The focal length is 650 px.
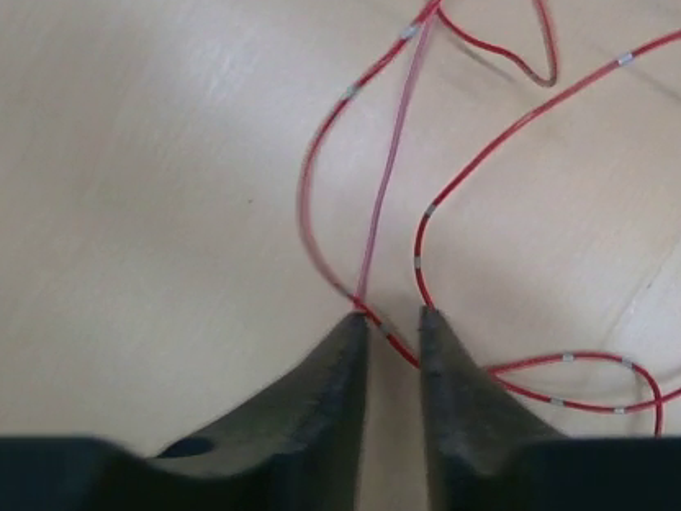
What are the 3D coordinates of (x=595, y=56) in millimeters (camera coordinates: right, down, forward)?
(64, -50, 155)

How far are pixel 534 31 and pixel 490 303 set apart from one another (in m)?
0.069

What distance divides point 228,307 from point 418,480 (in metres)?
0.065

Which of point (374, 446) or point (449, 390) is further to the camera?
point (374, 446)

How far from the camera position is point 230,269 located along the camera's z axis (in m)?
0.167

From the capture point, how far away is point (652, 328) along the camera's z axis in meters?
0.154

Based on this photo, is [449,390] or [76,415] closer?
[449,390]

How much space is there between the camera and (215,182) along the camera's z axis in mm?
167

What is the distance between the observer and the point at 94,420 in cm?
17.1

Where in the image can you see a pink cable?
[396,140]

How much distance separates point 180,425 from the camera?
0.554ft

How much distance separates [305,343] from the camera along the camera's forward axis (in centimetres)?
16.5

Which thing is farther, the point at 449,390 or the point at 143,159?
the point at 143,159

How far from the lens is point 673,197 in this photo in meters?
0.153

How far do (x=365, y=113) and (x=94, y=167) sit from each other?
70 millimetres

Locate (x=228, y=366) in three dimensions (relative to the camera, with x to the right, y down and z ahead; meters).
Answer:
(-0.028, 0.028, 0.167)

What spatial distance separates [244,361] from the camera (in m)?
0.167

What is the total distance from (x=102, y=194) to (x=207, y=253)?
0.031 m
